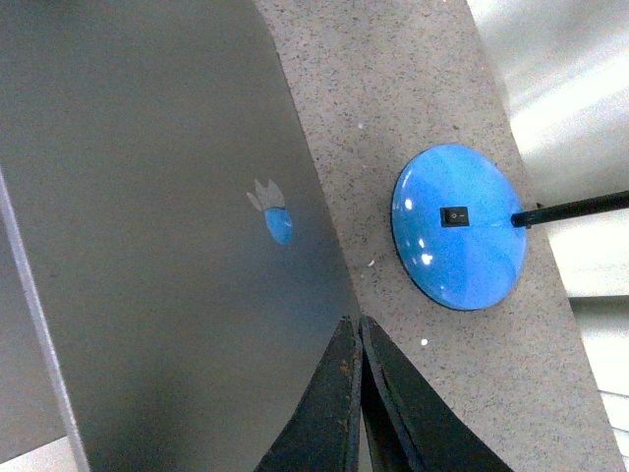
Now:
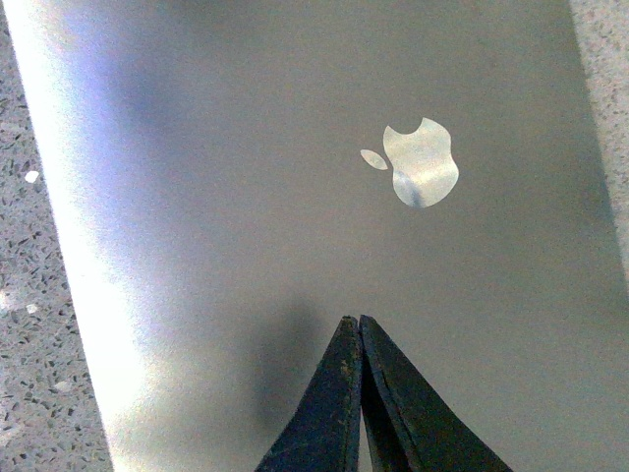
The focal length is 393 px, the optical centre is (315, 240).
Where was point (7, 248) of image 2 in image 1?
out of view
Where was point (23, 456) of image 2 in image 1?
out of view
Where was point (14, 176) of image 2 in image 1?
out of view
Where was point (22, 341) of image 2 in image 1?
out of view
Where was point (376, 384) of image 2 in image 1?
on the gripper
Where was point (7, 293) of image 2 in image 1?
out of view
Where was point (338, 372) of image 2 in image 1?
on the gripper
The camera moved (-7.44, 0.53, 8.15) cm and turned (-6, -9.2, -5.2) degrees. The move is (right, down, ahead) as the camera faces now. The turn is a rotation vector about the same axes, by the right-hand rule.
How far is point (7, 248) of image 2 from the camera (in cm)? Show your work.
Match in image 1: out of view, so can't triangulate
Estimated depth: about 10.3 cm
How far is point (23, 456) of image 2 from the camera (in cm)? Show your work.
Match in image 1: out of view, so can't triangulate
Estimated depth: about 10.4 cm
